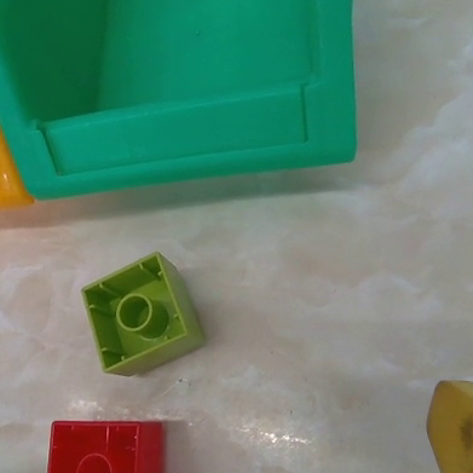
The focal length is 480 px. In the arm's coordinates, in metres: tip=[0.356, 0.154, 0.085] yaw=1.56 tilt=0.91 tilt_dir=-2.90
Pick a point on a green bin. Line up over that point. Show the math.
Green bin: at (169, 149)
Going straight down, the gripper lands at: (266, 419)
Offset right in the picture ≈ -0.020 m
Offset up in the picture ≈ 0.086 m
Picture right, in the arm's axes = (cos(yaw), sin(yaw)) = (cos(1.56), sin(1.56)) = (0.011, 1.000)
Picture up, in the arm's axes = (-sin(yaw), cos(yaw)) = (-1.000, 0.011)
Move = offset right · picture right + offset up · picture up = -0.020 · (0.011, 1.000) + 0.086 · (-1.000, 0.011) = (-0.086, -0.019) m
New position = tip + move = (0.356, 0.154) + (-0.086, -0.019) = (0.270, 0.135) m
Distance to move = √((-0.086)² + (-0.019)²) = 0.088 m
Lined up before moving (within 0.02 m)? 0.088 ≥ 0.02, so no
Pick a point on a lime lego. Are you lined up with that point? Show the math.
Lime lego: at (142, 313)
Going straight down, the gripper lands at: (266, 419)
Offset right in the picture ≈ -0.039 m
Offset up in the picture ≈ 0.036 m
Picture right, in the arm's axes = (cos(yaw), sin(yaw)) = (cos(1.56), sin(1.56)) = (0.011, 1.000)
Picture up, in the arm's axes = (-sin(yaw), cos(yaw)) = (-1.000, 0.011)
Move = offset right · picture right + offset up · picture up = -0.039 · (0.011, 1.000) + 0.036 · (-1.000, 0.011) = (-0.036, -0.039) m
New position = tip + move = (0.356, 0.154) + (-0.036, -0.039) = (0.320, 0.115) m
Distance to move = √((-0.036)² + (-0.039)²) = 0.053 m
Lined up (within 0.02 m)? 0.053 ≥ 0.02, so no
